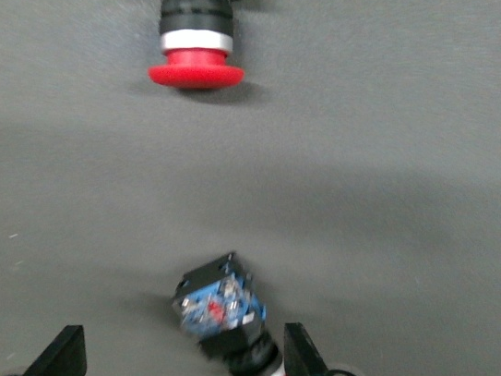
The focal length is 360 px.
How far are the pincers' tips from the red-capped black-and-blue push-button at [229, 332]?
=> 0.8 inches
